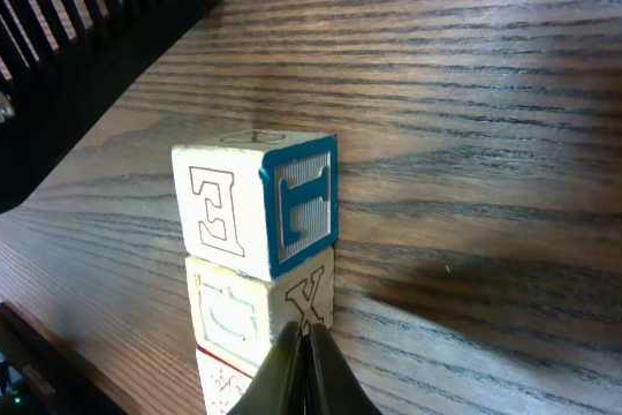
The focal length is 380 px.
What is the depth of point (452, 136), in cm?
8.1
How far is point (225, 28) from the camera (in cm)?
10.9
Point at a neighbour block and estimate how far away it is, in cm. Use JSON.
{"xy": [226, 382], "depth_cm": 10.7}
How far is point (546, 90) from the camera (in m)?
0.069
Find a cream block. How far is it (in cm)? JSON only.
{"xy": [243, 306], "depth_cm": 9.3}
